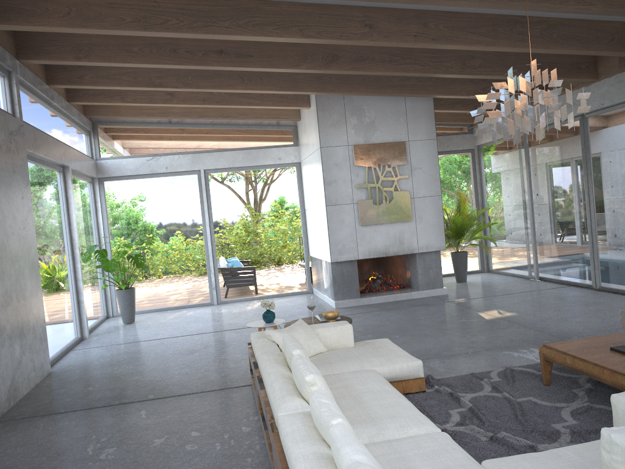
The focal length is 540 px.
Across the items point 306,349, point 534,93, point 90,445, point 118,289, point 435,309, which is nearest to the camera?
point 534,93

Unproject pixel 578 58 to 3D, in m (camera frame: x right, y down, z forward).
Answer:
(3.82, -2.51, 7.75)

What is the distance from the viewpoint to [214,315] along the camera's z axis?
31.1 ft

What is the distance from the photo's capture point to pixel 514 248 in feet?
34.9

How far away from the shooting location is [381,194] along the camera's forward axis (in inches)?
358

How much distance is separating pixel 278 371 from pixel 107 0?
421cm

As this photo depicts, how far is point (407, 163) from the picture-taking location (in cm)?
920

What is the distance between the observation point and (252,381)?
4.85m

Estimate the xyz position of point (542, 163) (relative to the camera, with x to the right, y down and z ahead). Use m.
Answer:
(4.08, -1.25, 9.59)

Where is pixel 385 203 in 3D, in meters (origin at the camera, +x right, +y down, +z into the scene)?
(1.23, -0.52, 9.10)

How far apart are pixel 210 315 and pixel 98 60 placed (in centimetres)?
465

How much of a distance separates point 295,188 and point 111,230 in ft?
12.1

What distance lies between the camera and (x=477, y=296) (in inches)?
349

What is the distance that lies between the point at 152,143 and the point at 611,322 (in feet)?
27.2

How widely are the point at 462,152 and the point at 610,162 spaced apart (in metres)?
3.90

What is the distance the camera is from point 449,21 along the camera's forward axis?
6162 millimetres

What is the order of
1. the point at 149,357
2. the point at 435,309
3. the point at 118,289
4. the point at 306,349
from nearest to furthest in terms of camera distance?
the point at 306,349
the point at 149,357
the point at 435,309
the point at 118,289

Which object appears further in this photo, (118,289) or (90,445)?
(118,289)

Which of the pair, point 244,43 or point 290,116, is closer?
point 244,43

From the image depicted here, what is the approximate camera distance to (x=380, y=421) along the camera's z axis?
321 centimetres

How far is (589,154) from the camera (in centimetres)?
839

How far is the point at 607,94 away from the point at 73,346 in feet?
27.8

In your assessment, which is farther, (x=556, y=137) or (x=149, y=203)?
(x=149, y=203)
